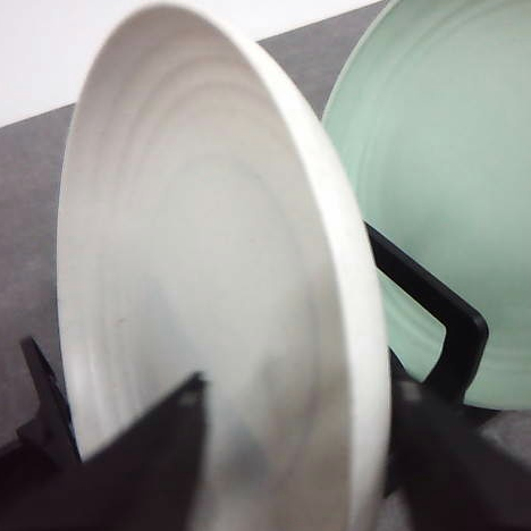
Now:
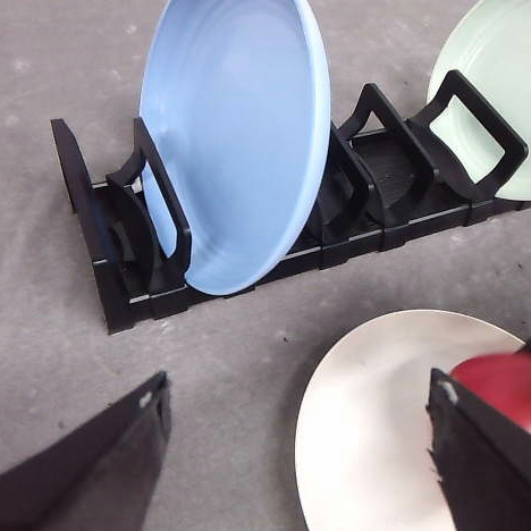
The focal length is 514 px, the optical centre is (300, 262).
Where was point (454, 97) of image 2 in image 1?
hidden
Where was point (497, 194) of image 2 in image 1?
[466, 403]
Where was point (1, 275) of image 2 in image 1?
out of view
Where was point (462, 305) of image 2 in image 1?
out of view
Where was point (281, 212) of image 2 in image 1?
out of view
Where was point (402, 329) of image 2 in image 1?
out of view
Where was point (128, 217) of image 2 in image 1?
out of view
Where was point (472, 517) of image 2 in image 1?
on the gripper
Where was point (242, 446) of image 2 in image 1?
out of view
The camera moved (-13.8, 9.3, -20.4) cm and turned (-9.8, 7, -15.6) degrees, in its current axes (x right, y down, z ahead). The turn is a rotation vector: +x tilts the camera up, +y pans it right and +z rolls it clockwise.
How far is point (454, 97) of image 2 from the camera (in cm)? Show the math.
In image 1: hidden, so can't triangulate
Depth by eye ≈ 46.1 cm
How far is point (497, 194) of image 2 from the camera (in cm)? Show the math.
In image 1: (466, 403)
Lens distortion: small
Without the rotation = (466, 403) rotated by (9.8, -7, 15.6) degrees = (366, 339)
Disparity in y = 339 - 194 = 145 px
Pixels from centre = 339 - 262 = 77 px
Depth = (focal length · move down - pixels from centre · move ahead) / disparity = (514 · 9.3 - 77 · (-20.4)) / 145 = (4780.2 - (-1570.8)) / 145 = 6351 / 145 = 43.8 cm
